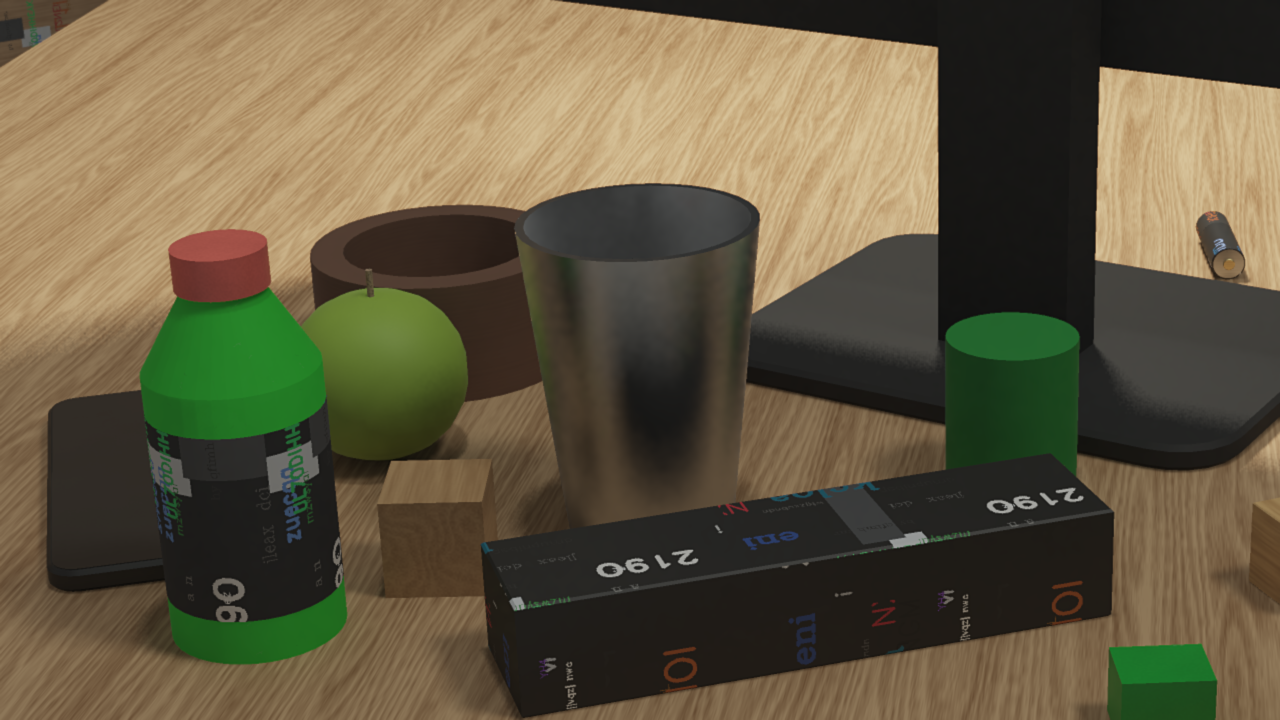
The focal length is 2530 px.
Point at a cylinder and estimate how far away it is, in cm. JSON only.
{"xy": [1011, 389], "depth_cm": 85.5}
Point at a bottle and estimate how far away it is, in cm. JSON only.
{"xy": [241, 461], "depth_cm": 76.7}
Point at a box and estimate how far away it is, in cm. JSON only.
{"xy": [794, 582], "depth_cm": 76.1}
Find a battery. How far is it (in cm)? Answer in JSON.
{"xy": [1220, 245], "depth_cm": 107.3}
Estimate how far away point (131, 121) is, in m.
1.38
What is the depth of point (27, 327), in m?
1.08
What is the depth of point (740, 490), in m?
0.90
